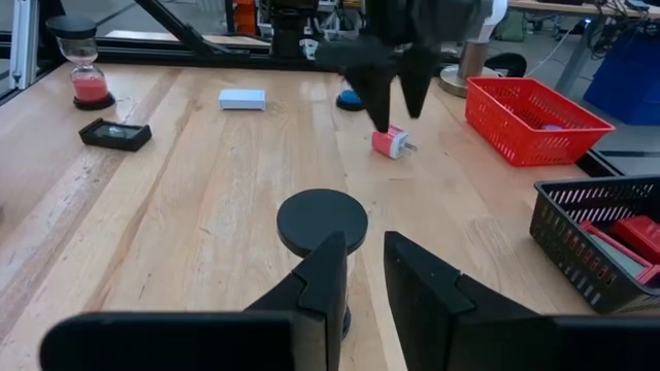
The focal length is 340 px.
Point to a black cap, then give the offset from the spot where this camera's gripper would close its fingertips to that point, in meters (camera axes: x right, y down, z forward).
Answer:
(323,222), offset (-0.014, -0.002, 0.055)

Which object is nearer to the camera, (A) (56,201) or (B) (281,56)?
(A) (56,201)

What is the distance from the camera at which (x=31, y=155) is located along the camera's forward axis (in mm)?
344

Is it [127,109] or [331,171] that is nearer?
[331,171]

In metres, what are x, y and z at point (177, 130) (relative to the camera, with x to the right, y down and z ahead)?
(-0.186, -0.071, 0.406)

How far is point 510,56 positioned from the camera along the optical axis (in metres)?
0.609

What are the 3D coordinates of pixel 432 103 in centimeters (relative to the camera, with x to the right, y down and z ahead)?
(16.0, -13.4, 52.7)

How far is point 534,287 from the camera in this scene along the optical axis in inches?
10.43

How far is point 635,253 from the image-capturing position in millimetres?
294

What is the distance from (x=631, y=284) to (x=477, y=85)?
1.098 feet

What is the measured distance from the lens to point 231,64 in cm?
57.2

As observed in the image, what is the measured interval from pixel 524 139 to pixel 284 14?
409 mm

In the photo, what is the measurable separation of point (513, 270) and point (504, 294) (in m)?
0.029

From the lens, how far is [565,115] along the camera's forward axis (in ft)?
1.405

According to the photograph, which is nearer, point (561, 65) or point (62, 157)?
point (62, 157)

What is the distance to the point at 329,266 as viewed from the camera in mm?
78

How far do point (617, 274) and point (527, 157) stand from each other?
0.652ft

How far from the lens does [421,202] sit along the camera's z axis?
1.105ft
